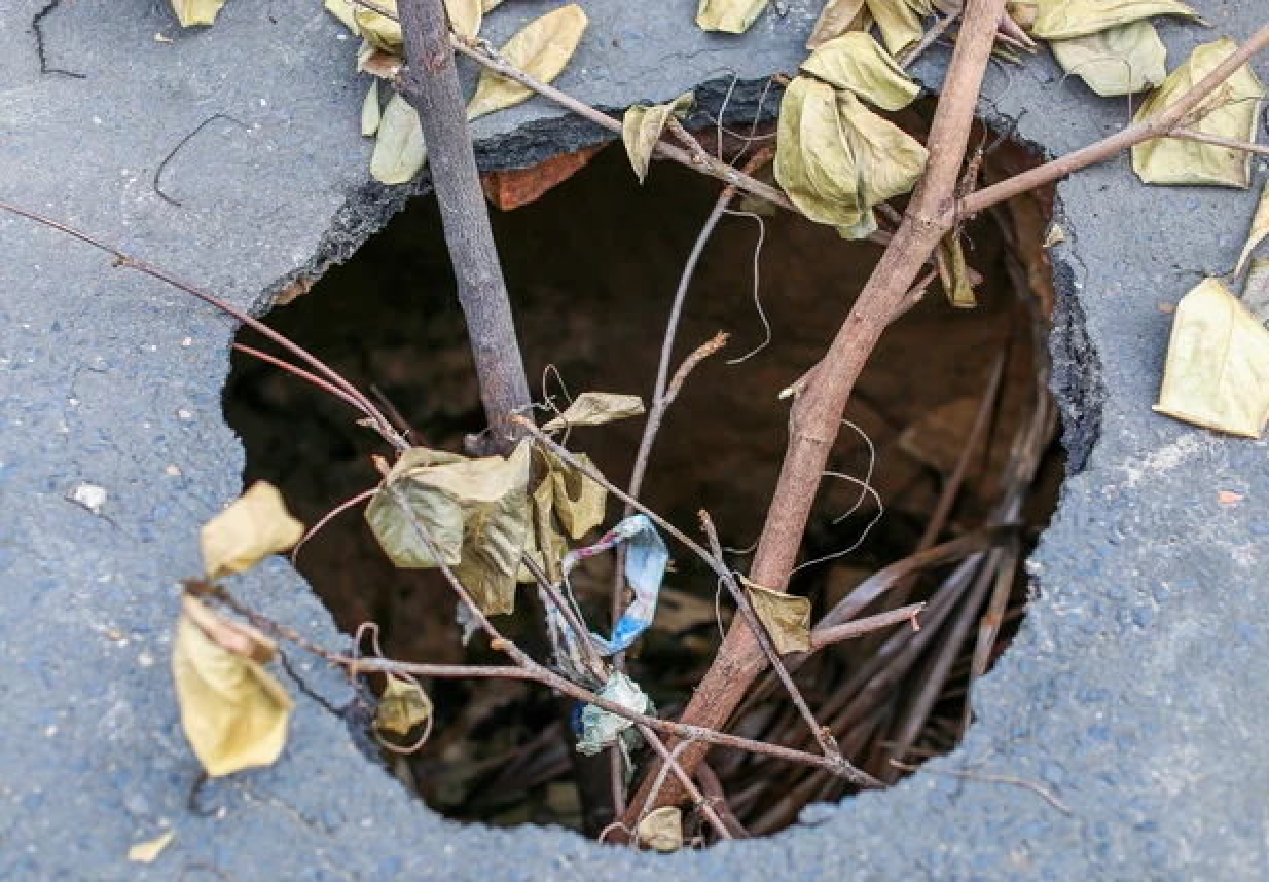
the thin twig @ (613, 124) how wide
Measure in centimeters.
The width across the thin twig @ (613, 124) works out to 0.8 cm.
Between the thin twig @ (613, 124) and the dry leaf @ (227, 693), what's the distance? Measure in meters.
The 3D distance between the thin twig @ (613, 124) and the dry leaf @ (227, 693) comes to 0.459 m.
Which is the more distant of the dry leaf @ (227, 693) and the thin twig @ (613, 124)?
Of the dry leaf @ (227, 693) and the thin twig @ (613, 124), the more distant from the viewpoint is the thin twig.
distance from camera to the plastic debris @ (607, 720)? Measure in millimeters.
Measured from the camera, the plastic debris @ (607, 720) is 1058 mm away.
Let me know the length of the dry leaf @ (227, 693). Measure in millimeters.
End to end, the dry leaf @ (227, 693) spans about 84 mm.
